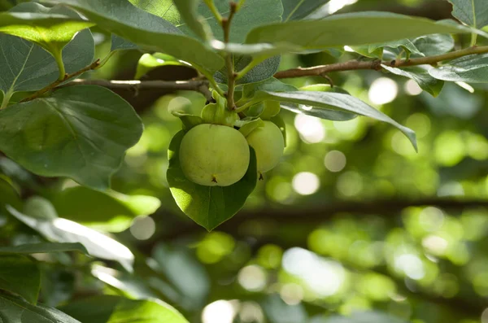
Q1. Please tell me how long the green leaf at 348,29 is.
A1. 112mm.

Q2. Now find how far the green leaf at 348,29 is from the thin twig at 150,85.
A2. 210mm.

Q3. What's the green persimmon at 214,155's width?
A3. 42mm.

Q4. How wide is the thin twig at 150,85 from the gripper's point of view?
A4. 5mm.

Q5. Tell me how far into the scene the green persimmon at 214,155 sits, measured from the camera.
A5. 528mm.

